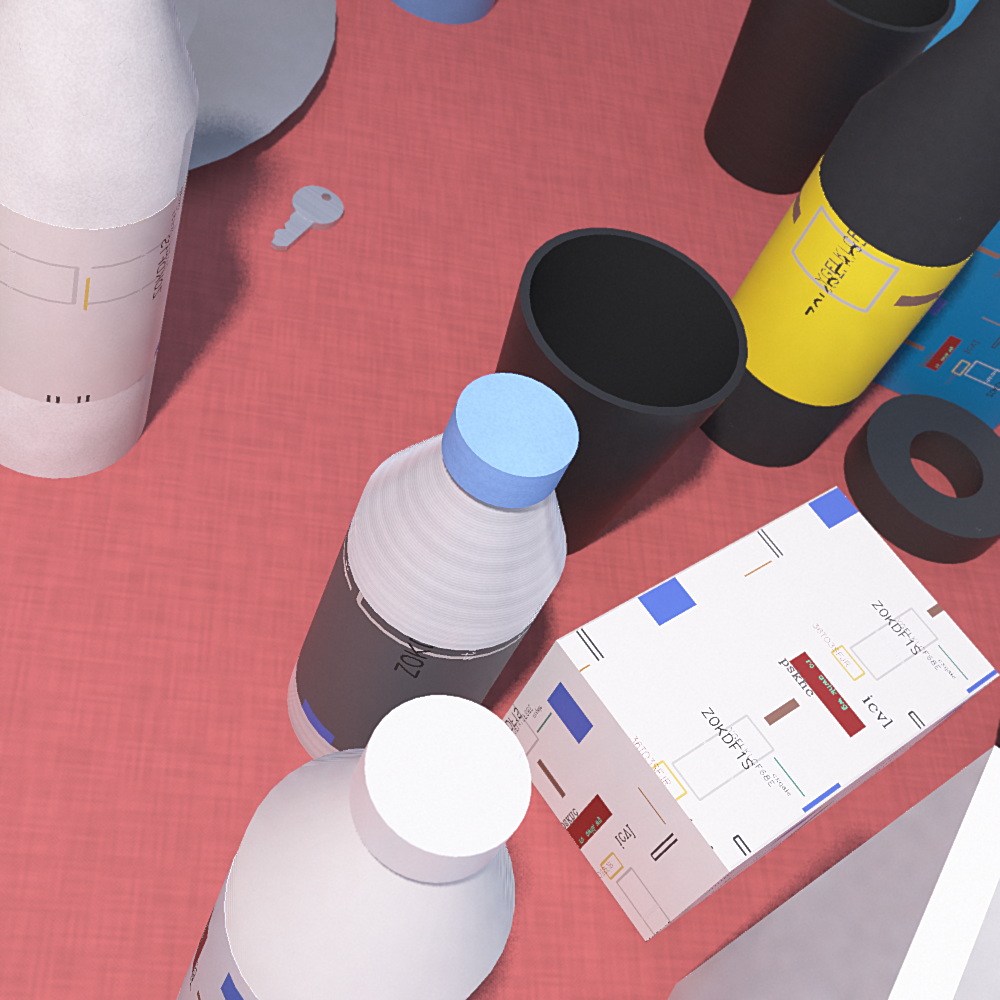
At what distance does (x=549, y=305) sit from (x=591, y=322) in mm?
20

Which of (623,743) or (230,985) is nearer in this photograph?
(230,985)

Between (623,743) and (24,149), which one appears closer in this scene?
(24,149)

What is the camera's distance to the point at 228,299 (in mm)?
528

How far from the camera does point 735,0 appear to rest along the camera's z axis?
0.737m

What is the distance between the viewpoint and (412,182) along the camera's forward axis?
1.939ft

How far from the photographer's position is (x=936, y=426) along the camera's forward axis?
574mm

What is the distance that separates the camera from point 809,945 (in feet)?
1.074

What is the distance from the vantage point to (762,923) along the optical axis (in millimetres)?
381

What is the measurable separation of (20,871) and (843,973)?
8.82 inches

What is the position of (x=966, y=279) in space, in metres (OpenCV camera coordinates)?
(0.179, -0.084, 0.554)

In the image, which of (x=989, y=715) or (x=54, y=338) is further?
(x=989, y=715)

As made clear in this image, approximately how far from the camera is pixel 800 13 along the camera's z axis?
58.0 centimetres

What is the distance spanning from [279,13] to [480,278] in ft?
0.488

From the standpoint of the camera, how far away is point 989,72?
0.428 metres

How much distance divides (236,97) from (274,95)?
0.015m

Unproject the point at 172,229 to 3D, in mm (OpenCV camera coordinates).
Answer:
(-91, -75, 403)
